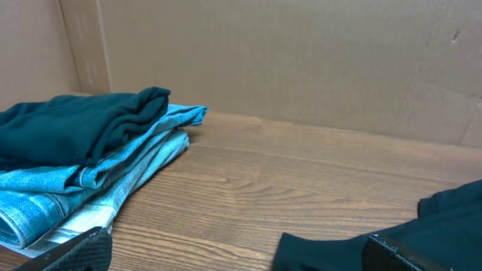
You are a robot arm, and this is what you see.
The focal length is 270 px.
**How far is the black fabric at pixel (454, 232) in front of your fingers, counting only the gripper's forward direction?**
roughly 6.6 inches

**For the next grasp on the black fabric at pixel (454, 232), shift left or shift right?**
right

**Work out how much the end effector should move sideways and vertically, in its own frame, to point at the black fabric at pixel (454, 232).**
right by 10.0 inches, down by 6.1 inches

